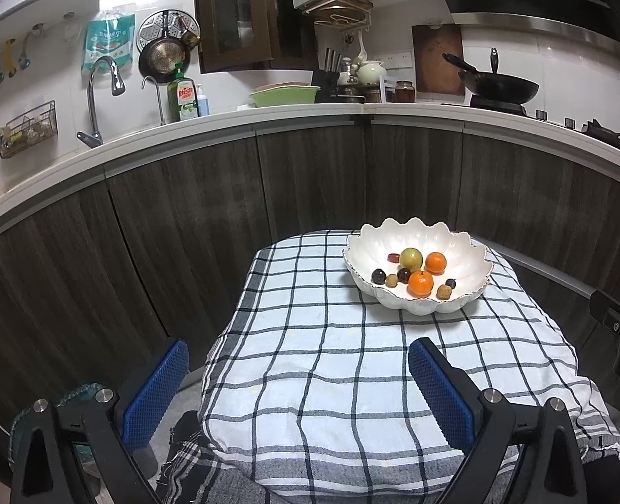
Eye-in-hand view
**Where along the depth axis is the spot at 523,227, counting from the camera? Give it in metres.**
0.576

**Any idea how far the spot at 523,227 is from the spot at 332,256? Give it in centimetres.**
56.2

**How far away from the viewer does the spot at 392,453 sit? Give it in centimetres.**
21.1

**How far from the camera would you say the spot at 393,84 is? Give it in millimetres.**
1117

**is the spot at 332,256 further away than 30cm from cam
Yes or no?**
yes

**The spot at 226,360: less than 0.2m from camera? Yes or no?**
no

